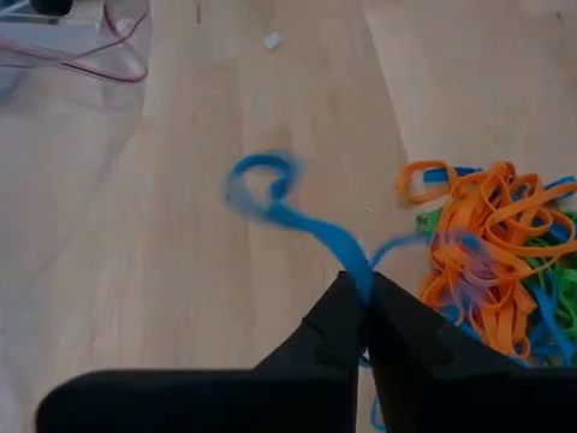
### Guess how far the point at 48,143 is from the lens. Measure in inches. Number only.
16.3

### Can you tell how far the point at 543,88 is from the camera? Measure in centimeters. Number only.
27.8

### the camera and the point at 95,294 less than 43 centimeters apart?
yes

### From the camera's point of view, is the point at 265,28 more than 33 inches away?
no

